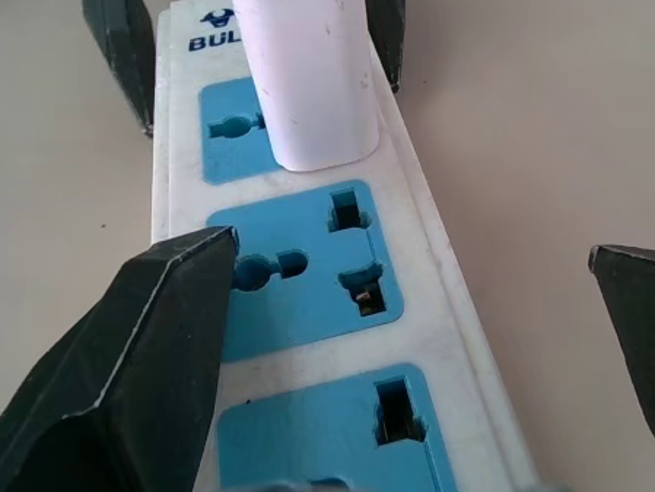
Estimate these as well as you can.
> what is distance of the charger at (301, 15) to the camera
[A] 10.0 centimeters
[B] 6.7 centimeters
A
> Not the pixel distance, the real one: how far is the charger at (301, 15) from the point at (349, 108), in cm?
2.2 centimeters
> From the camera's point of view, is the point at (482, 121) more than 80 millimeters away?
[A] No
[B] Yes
B
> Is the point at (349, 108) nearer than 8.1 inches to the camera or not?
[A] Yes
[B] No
A
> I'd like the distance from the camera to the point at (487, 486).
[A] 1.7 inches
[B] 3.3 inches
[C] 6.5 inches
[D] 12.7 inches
B
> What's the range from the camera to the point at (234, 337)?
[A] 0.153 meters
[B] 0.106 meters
B
